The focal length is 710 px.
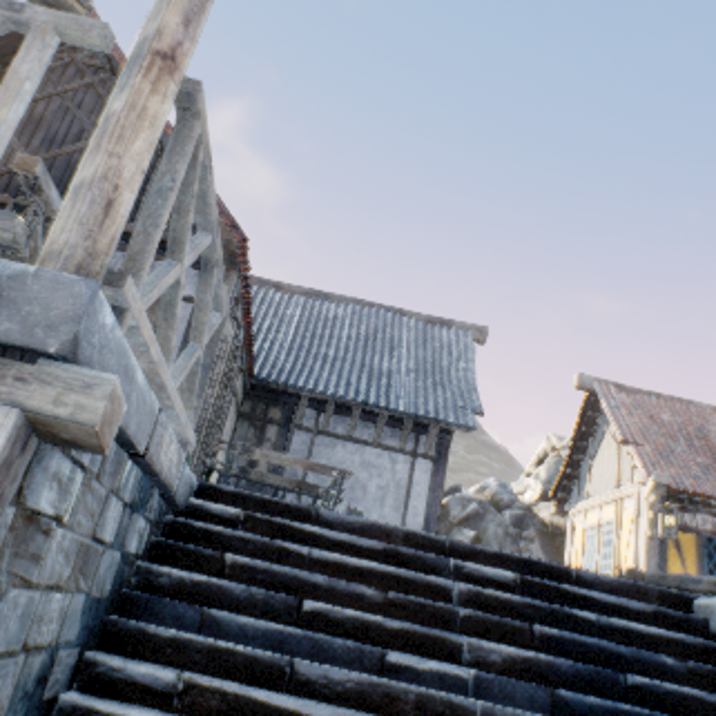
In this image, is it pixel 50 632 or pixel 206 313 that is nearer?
pixel 50 632

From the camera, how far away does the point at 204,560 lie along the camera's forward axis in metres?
5.29

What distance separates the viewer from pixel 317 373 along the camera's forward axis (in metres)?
13.8

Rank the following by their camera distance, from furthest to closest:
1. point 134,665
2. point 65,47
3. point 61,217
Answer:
point 65,47
point 134,665
point 61,217

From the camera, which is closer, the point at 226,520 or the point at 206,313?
the point at 206,313

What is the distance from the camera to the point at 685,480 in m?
14.7

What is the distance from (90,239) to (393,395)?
37.2ft

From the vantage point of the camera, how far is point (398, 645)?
5033 mm

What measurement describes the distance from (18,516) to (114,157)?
53.0 inches

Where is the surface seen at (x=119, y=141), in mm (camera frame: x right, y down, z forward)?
(-911, -831, 2631)

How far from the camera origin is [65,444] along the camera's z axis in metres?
2.49

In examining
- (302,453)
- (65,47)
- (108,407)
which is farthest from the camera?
(302,453)

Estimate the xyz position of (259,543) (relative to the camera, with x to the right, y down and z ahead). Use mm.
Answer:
(-761, 1387, 5617)

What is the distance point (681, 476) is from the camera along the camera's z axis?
14.8m

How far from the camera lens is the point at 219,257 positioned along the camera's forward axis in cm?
458

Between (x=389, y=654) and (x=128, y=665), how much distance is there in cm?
162

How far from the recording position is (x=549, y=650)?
5.38 m

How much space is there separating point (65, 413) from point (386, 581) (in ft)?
12.6

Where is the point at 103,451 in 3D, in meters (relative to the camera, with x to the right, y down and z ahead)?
(-0.88, 0.31, 2.48)

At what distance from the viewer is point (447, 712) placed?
4.47m

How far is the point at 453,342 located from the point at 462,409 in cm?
261

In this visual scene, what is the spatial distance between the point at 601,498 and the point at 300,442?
24.3 ft

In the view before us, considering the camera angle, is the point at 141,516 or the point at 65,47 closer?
the point at 141,516
